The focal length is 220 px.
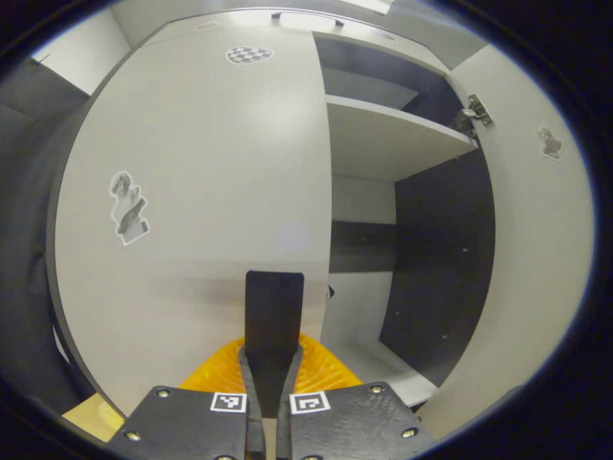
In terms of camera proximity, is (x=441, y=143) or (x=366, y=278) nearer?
(x=441, y=143)

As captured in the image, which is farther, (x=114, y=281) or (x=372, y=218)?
(x=372, y=218)

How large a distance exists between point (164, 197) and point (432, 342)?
472 mm

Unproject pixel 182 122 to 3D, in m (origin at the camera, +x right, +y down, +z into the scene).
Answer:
(-0.098, -0.104, 0.139)

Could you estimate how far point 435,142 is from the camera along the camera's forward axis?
10.17 inches

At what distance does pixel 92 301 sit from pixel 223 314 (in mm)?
130

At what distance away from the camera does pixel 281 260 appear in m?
0.15

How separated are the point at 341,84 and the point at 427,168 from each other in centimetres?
24.4

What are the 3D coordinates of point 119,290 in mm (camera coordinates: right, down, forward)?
(-149, 57, 122)

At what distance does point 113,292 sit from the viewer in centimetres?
12.1

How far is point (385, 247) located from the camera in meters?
0.49

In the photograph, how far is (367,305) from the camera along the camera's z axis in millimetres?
488

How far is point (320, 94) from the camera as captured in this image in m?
0.17

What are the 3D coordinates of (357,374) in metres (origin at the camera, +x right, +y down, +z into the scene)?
(0.120, 0.330, 0.346)

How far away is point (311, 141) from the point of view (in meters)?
0.16

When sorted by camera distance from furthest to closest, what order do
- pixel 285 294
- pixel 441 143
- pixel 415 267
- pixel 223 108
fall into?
pixel 415 267, pixel 441 143, pixel 223 108, pixel 285 294

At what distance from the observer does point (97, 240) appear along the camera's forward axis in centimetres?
11.8

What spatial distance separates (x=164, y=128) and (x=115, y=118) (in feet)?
0.23

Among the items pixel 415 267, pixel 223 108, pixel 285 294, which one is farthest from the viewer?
pixel 415 267

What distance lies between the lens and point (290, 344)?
108mm

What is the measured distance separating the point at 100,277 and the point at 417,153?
449 millimetres

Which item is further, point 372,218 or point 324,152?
point 372,218

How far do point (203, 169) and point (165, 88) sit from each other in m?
0.12
